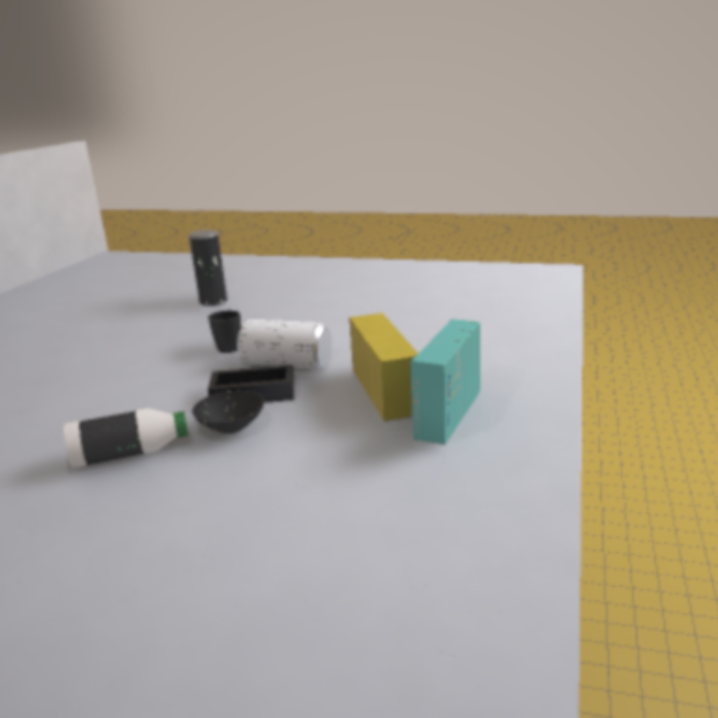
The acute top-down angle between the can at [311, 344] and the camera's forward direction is 71 degrees.
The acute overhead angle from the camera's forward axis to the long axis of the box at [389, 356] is 12 degrees.
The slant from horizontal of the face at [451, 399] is 90 degrees.
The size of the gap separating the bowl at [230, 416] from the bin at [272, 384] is 17 millimeters.
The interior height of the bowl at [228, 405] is 28 millimeters.
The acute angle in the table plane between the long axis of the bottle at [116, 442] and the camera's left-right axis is 17 degrees.
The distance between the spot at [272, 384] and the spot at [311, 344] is 93 millimeters.
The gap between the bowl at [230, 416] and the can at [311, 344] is 116 millimeters.
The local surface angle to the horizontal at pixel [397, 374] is 90 degrees.
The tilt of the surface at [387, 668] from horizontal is 0 degrees.
